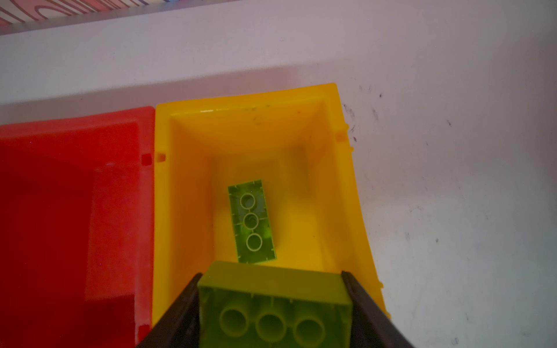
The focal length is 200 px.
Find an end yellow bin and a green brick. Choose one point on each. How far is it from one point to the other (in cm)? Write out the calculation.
End yellow bin: pixel (217, 154), depth ≈ 19.2 cm
Green brick: pixel (248, 208), depth ≈ 16.3 cm
Offset across the image ≈ 5.6 cm
Depth offset = 19.2 − 16.3 = 2.9 cm
Total distance = √(offset across the image² + depth offset²) = √(5.6² + 2.9²) = 6.3 cm
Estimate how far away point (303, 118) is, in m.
0.146
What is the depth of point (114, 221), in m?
0.189
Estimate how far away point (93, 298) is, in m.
0.176
